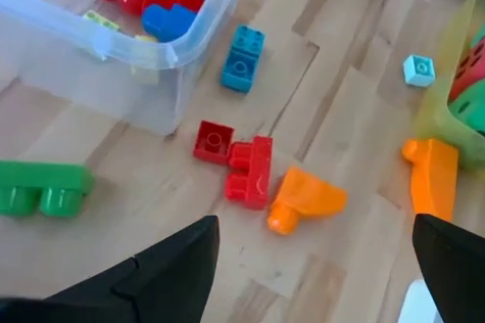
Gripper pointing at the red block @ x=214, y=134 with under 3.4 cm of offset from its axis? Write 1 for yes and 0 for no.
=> 0
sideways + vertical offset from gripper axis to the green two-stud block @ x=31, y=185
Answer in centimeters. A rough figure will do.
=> left by 20; down by 4
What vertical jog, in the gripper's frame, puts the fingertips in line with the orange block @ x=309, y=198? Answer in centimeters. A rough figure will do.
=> down by 7
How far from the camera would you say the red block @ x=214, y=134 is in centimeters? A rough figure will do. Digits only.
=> 31
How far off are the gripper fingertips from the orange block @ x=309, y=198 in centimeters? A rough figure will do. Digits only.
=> 20
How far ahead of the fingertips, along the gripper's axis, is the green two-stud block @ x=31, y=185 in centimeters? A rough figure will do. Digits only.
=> 13
